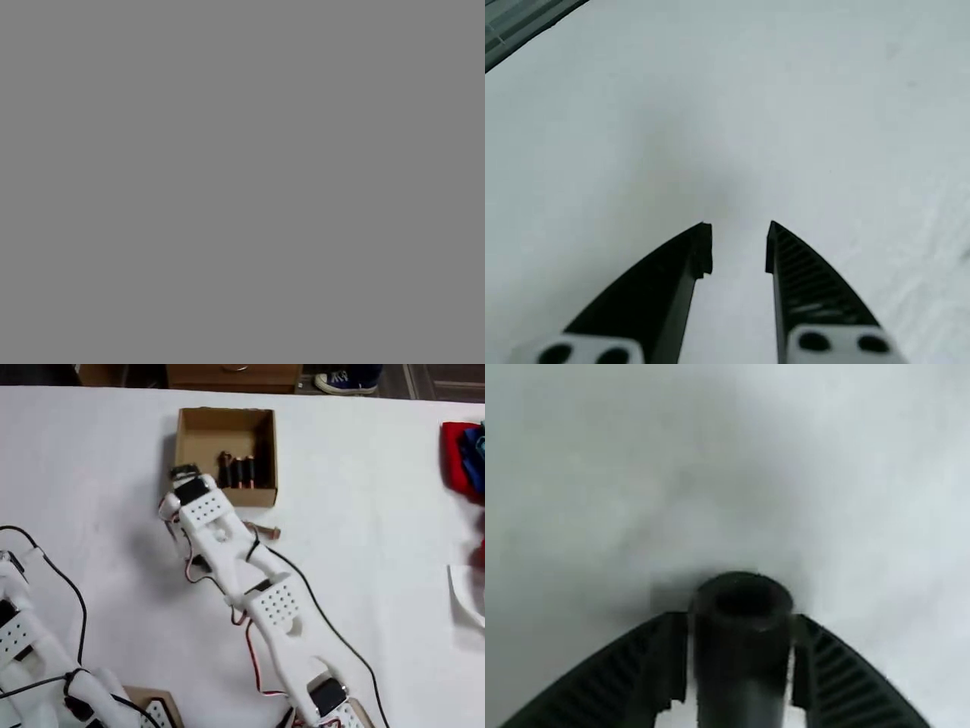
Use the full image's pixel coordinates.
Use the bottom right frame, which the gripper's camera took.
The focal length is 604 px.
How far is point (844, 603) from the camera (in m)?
0.120
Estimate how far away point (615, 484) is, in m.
0.109
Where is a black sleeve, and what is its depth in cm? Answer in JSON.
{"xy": [742, 680], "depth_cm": 11.7}
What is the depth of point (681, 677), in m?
0.124
